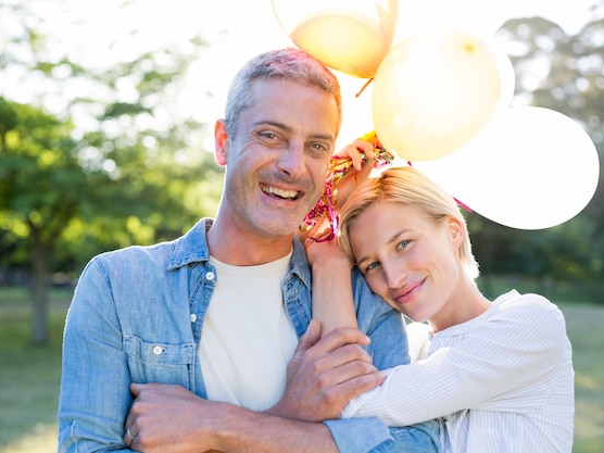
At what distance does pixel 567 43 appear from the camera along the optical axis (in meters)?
30.9

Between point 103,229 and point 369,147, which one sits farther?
point 103,229

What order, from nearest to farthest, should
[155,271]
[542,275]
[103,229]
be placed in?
[155,271], [103,229], [542,275]

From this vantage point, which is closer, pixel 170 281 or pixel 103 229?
pixel 170 281

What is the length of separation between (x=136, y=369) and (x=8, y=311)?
25.5m

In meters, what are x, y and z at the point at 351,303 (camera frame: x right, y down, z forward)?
(0.16, 0.24, 2.24)

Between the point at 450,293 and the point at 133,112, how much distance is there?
11961 mm

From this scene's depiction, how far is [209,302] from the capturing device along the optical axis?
221 cm

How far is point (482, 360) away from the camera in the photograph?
212 cm

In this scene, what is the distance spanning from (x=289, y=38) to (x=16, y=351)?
14.5m

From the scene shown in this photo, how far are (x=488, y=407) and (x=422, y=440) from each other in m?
0.29

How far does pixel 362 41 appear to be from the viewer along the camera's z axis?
90.8 inches

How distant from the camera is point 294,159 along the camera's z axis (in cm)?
213

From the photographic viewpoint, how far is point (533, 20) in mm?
29769

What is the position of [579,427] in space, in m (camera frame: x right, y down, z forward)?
(3.35, 2.42, 8.52)

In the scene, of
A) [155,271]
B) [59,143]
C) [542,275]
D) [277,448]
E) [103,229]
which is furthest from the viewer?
[542,275]

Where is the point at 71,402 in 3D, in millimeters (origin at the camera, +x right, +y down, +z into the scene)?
(-644, 491, 1981)

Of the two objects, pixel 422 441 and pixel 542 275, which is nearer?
pixel 422 441

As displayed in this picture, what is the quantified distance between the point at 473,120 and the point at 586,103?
103 ft

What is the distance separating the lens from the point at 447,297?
2.41 meters

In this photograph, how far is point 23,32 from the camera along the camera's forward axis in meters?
13.5

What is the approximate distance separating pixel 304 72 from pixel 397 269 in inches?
27.5

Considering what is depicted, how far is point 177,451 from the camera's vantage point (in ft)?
6.28
